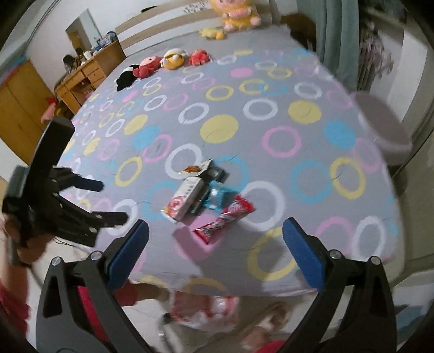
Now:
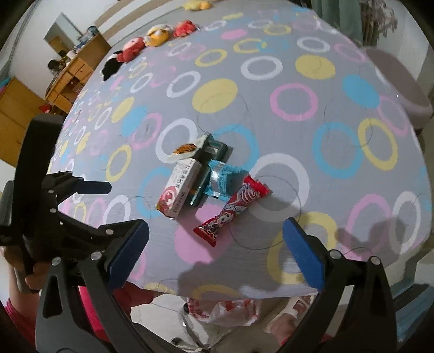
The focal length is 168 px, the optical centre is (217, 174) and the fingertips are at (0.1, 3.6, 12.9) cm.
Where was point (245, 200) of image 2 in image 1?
[235, 212]
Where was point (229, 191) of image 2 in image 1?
[223, 205]
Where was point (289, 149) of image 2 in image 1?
[272, 178]
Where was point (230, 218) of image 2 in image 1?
[223, 224]
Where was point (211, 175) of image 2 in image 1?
[210, 192]
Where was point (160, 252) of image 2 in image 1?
[160, 250]
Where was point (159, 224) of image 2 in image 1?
[163, 226]
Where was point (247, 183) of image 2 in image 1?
[238, 200]
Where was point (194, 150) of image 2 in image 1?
[199, 171]
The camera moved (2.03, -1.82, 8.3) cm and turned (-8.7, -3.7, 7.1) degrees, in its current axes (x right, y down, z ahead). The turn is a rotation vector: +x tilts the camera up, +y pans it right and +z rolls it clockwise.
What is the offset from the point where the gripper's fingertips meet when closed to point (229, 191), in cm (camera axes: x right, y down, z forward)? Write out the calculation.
Match in image 1: (223, 205)
Lens distortion: small
With the camera's turn undone = (223, 205) rotated by (8.7, 3.7, -7.1) degrees = (236, 178)
Disparity in y = 178 − 191 = -13 px
Pixels from centre = 178 − 174 = 4 px
Depth = (focal length × move down − pixels from centre × move ahead) ÷ disparity = (168 × (-1.82) − 4 × 8.3) ÷ (-13) = (-305.76 − 33.2) ÷ (-13) = -338.96 ÷ (-13) = 26.1 cm
Right of the camera = (x − centre x) × depth ÷ focal length = (229 − 217) × 26.1 ÷ 168 = 1.9 cm
Down from the camera = (y − centre y) × depth ÷ focal length = (191 − 174) × 26.1 ÷ 168 = 2.6 cm
Offset = (right, down, depth) − fingertips = (1.9, 2.6, 26.1) − (0.1, 3.6, 12.9) = (1.8, -1.0, 13.2) cm
Between the fingers? no
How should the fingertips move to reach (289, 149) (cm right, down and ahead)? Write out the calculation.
Match in image 1: (272, 178)
Lens distortion: small
With the camera's turn undone = (272, 178) rotated by (8.7, 3.7, -7.1) degrees = (283, 144)
Disparity in x = 283 − 289 = -6 px, too small to triangulate
Estimated depth ≈ 26.0 cm
Right of the camera ≈ 12.1 cm
Down from the camera ≈ -4.2 cm
Offset = (right, down, depth) − fingertips = (12.1, -4.2, 26.0) − (0.1, 3.6, 12.9) = (12.0, -7.8, 13.1) cm
Between the fingers? no
